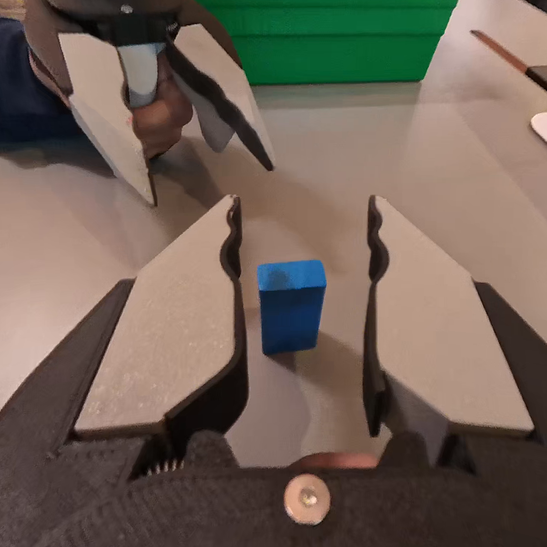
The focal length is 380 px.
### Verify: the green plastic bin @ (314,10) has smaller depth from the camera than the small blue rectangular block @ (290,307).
nope

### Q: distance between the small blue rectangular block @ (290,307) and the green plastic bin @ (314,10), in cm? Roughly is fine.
Roughly 30cm.

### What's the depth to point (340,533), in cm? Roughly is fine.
The camera is 5cm from point (340,533).

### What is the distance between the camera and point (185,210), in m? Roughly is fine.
Roughly 0.28m.

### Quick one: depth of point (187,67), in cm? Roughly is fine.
It's roughly 21cm from the lens.

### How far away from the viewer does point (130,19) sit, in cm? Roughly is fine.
The camera is 21cm from point (130,19).

